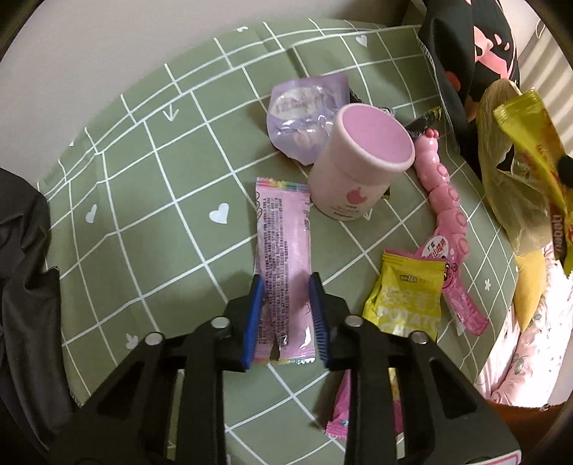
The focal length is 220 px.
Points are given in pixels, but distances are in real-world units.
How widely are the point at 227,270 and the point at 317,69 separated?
174 mm

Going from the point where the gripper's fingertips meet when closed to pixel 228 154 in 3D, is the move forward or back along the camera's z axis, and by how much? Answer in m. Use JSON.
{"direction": "forward", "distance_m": 0.026}

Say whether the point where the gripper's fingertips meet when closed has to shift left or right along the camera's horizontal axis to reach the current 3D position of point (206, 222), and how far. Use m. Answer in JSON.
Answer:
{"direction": "left", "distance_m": 0.052}

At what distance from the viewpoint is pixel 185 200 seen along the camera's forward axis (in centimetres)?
14.3

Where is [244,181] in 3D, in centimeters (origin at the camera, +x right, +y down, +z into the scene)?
(-2.9, -3.4, 15.5)

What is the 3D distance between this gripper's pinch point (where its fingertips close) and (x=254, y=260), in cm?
2.5

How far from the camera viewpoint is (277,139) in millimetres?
162

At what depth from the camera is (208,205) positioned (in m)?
0.145

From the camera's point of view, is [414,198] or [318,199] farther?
[414,198]

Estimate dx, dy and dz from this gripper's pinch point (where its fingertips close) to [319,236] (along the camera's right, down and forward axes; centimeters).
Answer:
(2.4, -3.0, 1.8)

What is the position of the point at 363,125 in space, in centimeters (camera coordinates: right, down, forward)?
(4.3, -5.6, 10.4)

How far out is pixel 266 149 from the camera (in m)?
0.163

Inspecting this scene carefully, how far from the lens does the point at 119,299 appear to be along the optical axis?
110 mm

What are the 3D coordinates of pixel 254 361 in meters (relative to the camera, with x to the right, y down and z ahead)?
(-0.018, 0.078, 0.113)

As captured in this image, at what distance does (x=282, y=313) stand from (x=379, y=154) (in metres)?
0.101

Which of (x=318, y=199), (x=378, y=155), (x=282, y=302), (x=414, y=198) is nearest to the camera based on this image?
(x=378, y=155)

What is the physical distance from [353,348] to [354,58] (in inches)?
8.49

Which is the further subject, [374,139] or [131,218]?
[131,218]

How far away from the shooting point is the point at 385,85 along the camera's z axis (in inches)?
6.34

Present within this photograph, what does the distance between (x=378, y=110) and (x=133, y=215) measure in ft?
0.584

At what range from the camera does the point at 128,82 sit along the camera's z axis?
124mm

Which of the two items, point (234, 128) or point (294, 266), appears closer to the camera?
point (294, 266)

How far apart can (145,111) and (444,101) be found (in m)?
0.279

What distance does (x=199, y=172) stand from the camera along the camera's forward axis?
150mm

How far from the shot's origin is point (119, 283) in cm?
11.4

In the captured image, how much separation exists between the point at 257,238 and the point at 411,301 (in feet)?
0.360

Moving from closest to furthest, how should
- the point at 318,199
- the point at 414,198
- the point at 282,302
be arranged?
the point at 282,302 < the point at 318,199 < the point at 414,198
